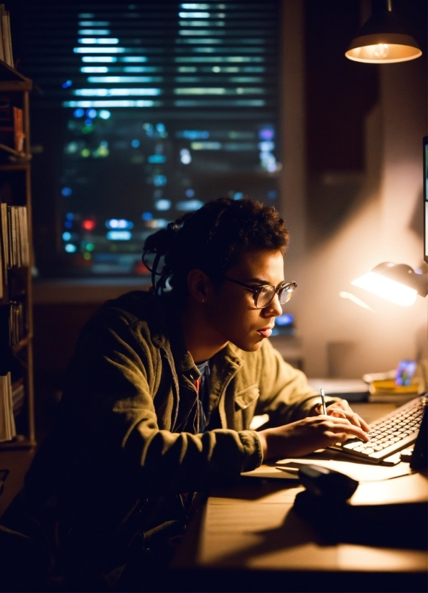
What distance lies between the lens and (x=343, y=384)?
89.4 inches

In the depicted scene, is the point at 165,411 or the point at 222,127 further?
the point at 222,127

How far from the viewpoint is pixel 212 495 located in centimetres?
123

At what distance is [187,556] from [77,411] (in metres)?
0.46

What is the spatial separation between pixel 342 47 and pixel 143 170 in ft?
4.11

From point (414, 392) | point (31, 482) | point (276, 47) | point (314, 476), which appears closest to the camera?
point (314, 476)

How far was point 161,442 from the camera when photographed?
1165mm

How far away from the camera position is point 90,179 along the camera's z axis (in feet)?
10.9

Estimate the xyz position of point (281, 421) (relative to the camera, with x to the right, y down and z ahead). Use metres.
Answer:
(0.20, 0.36, 1.70)

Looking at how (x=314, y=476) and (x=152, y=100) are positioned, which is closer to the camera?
(x=314, y=476)

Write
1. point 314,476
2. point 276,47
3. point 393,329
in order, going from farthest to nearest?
1. point 276,47
2. point 393,329
3. point 314,476

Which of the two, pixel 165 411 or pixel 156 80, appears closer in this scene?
pixel 165 411

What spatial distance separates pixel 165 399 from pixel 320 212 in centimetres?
195

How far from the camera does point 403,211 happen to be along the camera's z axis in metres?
2.54

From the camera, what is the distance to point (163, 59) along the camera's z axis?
3.25 metres

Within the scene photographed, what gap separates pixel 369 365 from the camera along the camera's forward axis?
2.86 m

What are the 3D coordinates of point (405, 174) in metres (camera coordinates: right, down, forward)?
(0.82, -0.52, 2.53)

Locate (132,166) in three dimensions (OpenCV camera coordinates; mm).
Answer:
(-460, -735, 3311)

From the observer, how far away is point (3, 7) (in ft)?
6.65

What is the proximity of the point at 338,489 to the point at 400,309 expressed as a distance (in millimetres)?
1693

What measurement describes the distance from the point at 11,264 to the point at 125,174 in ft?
4.54

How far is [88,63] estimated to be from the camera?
3236 mm

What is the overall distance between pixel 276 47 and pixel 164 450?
2.71m
